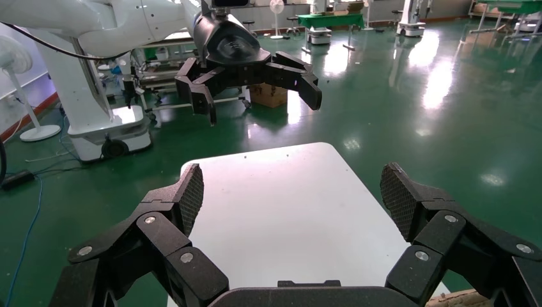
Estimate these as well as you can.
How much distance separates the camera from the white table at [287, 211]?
82.4 centimetres.
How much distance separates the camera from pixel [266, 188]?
91.1 centimetres.
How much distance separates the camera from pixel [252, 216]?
80.8 centimetres.
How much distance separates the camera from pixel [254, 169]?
99.6 centimetres.
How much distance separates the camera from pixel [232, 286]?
62.9 centimetres.
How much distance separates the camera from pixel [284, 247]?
71.6 centimetres.
